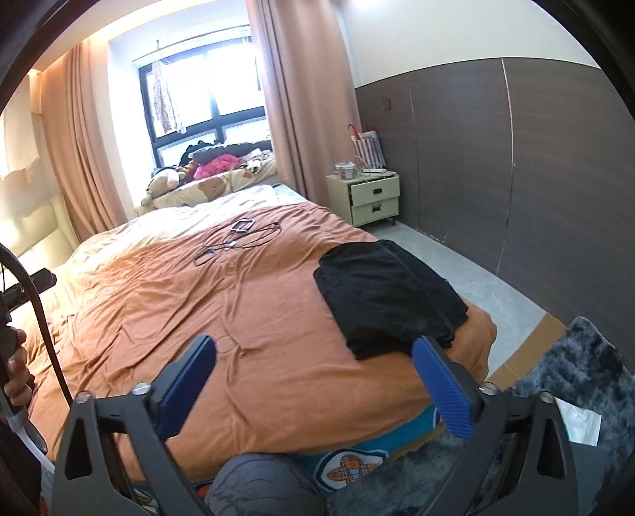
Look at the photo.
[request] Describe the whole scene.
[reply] A bedroom is seen through a wide-angle camera, with a rumpled bed in the middle and dark gripper jaws with blue pads in the foreground. Dark folded clothing and a cable lie on the orange bedding. Behind the bed are a bright window with peach curtains, a windowsill piled with soft items, and a small drawer unit against a dark panelled wall.
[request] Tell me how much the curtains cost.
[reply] Can't tell their price from the photo.
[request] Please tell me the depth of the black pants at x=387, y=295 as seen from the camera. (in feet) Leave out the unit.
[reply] 1.5
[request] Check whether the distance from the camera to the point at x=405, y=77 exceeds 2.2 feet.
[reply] Yes.
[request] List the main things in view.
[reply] Bed, orange bedding, dark clothing, cable, curtains, window, nightstand, plush items, grey rug, gripper
